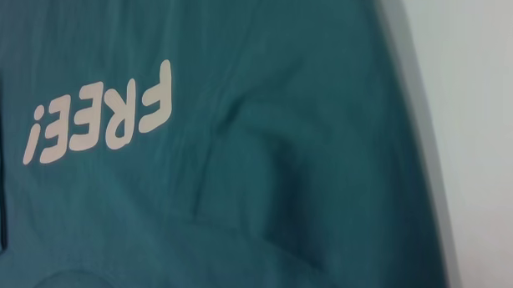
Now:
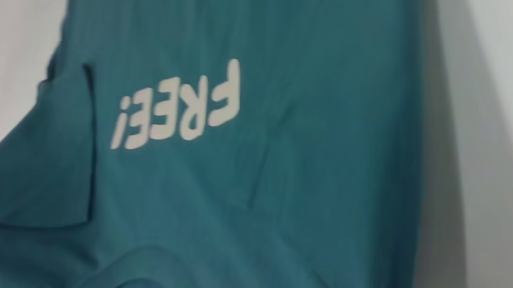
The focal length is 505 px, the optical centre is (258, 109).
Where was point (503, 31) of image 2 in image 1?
[467, 92]
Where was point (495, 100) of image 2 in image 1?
[460, 167]
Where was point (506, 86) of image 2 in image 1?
[471, 152]
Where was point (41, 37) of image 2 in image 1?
out of view
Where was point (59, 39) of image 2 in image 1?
out of view
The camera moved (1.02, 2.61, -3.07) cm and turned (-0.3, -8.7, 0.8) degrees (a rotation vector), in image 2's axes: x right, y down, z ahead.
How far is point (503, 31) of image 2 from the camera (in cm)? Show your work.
In image 1: (467, 92)
Lens distortion: small
Without the rotation = (467, 92) rotated by (0.3, 8.7, -0.8) degrees = (563, 84)
Parallax in x = 563 - 503 = 60 px
Pixels from centre = 563 - 258 = 305 px
Depth = (focal length * move right - pixels from centre * move ahead) / parallax = (505 * 1.02 - 305 * (-3.07)) / 60 = (515.1 - (-936.35)) / 60 = 1451.45 / 60 = 24.2 cm
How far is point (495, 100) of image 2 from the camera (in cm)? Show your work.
In image 1: (460, 167)
Lens distortion: small
Without the rotation = (460, 167) rotated by (0.3, 8.7, -0.8) degrees = (556, 165)
Parallax in y = 165 - 100 = 65 px
Pixels from centre = 165 - 109 = 56 px
Depth = (focal length * move down - pixels from centre * move ahead) / parallax = (505 * 2.61 - 56 * (-3.07)) / 65 = (1318.05 - (-171.92)) / 65 = 1489.97 / 65 = 22.9 cm
